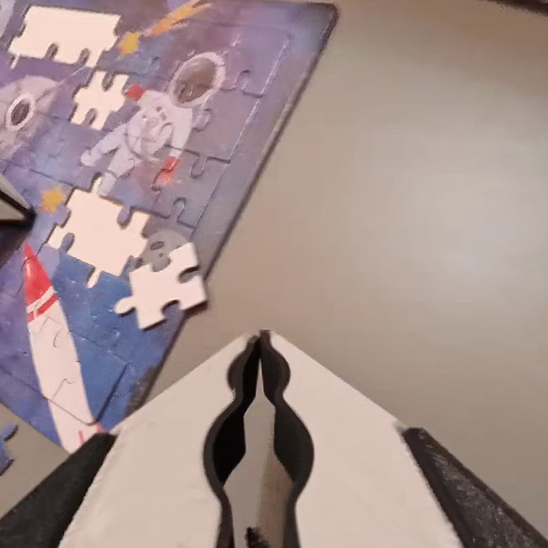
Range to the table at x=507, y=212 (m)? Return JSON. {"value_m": 0.170}
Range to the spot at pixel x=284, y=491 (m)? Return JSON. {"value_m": 0.156}
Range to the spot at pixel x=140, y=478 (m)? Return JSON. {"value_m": 0.078}
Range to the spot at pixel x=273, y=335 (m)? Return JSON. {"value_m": 0.130}
